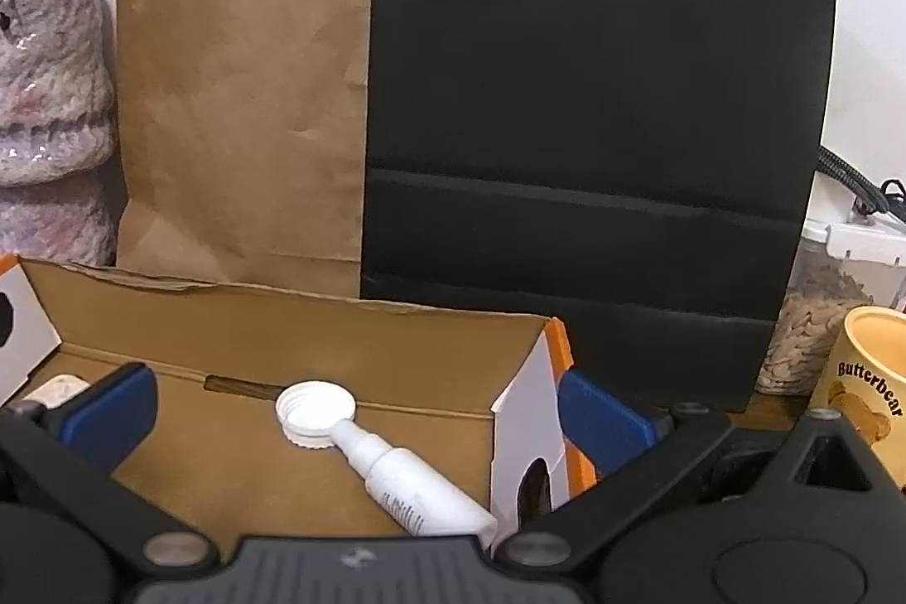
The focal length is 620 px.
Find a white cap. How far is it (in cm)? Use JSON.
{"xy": [310, 408], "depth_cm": 32.3}
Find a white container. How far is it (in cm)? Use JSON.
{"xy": [848, 266], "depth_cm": 29.3}
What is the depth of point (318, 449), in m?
0.315
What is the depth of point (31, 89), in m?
0.393
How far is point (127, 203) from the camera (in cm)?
48.6
